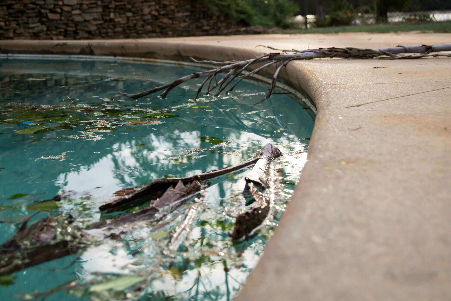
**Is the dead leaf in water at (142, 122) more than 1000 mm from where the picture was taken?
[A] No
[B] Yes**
B

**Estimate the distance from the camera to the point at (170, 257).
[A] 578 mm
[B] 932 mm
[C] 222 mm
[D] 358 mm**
B

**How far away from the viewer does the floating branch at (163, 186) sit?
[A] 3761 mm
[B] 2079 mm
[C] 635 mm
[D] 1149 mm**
D

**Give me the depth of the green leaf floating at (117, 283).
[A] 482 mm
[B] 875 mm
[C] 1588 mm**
B

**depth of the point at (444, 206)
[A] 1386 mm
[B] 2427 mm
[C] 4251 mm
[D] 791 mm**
D

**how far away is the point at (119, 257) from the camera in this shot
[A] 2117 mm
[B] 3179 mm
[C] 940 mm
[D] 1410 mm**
C

